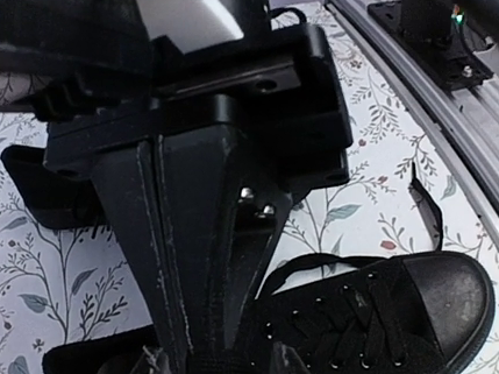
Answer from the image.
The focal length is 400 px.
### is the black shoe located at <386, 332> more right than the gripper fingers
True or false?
True

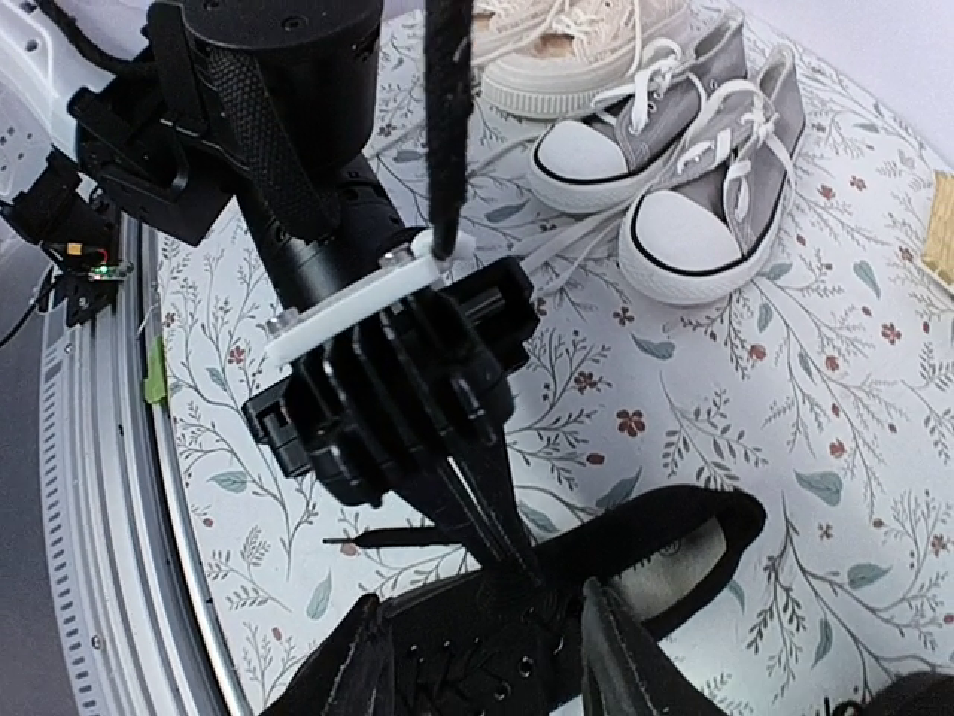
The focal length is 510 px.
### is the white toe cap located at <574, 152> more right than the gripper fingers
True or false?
True

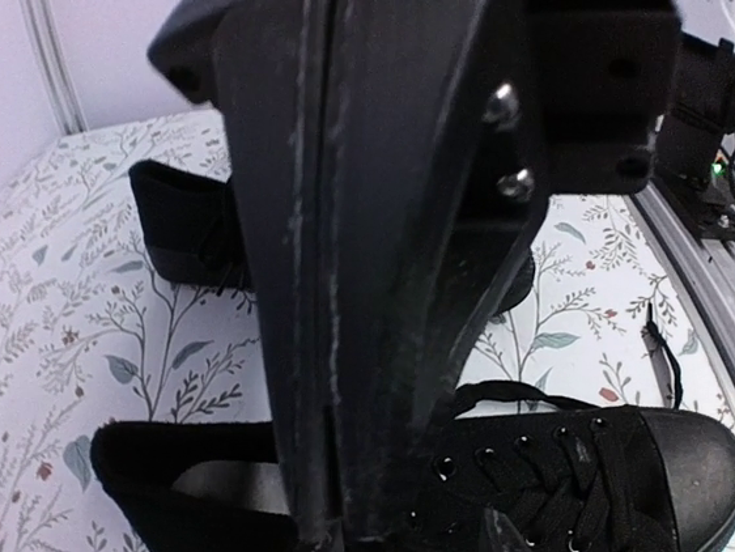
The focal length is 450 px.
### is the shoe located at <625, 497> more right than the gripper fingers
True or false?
True

